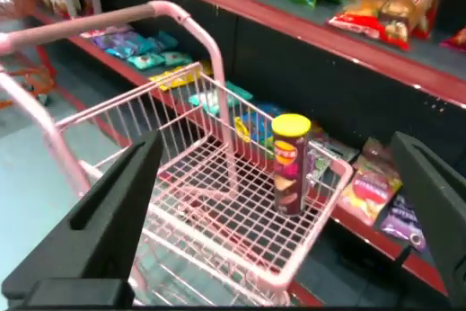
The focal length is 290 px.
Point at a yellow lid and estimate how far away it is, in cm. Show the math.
Position in the image: (289, 125)
Opposite edges: (271, 125), (311, 125)
Size in pixels = 311 - 271 = 40 px
True size: about 7.0 cm
Depth = focal length * true size / size in pixels = 290 * 7.0 / 40 = 50.8 cm
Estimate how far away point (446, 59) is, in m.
0.534
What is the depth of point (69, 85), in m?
1.903
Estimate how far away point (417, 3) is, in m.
0.553
